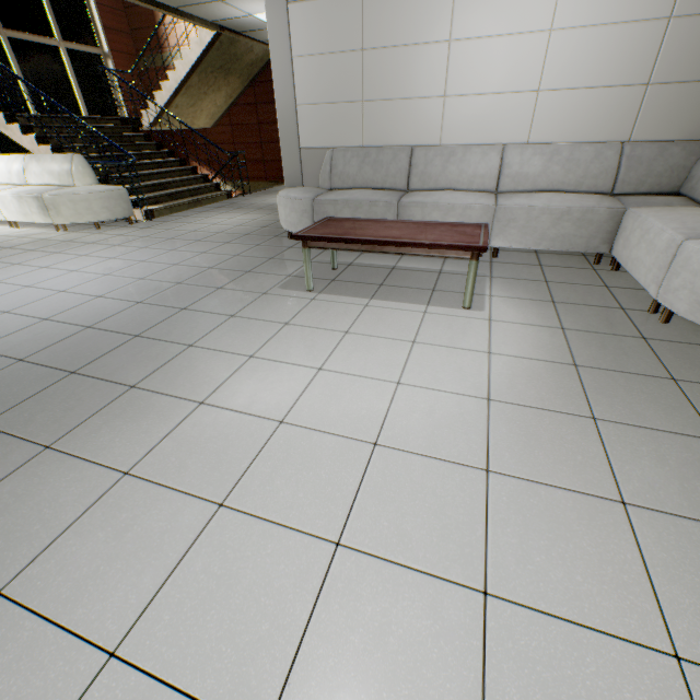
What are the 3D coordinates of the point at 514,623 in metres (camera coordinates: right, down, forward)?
(0.49, 0.81, 1.04)

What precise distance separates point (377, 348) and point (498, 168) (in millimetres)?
3104

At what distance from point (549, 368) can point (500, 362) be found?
0.93 feet

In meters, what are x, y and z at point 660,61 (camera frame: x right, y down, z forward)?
(3.03, -2.82, 3.42)

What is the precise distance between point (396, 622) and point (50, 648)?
3.32 ft

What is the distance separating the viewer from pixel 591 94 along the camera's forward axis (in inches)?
146

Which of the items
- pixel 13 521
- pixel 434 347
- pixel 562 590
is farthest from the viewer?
pixel 434 347

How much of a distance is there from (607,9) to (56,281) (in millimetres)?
6170

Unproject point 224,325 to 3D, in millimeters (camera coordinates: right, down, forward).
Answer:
(-985, -194, 2754)

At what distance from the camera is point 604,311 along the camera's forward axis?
2791mm

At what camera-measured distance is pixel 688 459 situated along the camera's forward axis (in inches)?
60.3

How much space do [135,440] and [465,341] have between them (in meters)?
2.06

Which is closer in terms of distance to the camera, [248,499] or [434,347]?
[248,499]

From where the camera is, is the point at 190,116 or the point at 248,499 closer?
the point at 248,499

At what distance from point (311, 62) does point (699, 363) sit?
16.5 feet

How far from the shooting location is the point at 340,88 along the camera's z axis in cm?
441

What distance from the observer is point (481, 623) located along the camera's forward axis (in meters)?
1.04

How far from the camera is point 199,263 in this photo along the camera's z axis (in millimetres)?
4160

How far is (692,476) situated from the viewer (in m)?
1.46

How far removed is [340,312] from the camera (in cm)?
290

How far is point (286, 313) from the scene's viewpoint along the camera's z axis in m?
2.91

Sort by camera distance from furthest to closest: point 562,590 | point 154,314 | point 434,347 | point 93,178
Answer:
point 93,178
point 154,314
point 434,347
point 562,590

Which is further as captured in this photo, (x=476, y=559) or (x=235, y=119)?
(x=235, y=119)
